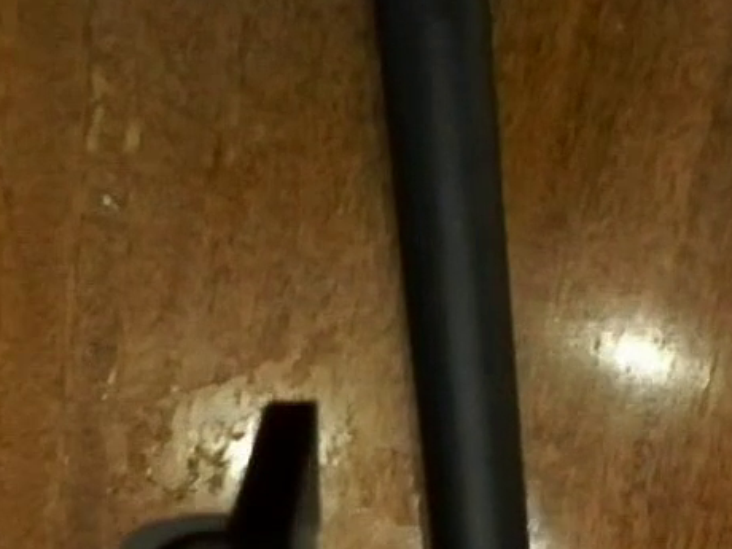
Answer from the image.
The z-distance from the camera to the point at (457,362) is 26.7 centimeters.
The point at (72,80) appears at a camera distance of 26.8 centimeters.
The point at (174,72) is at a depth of 26.9 centimeters.
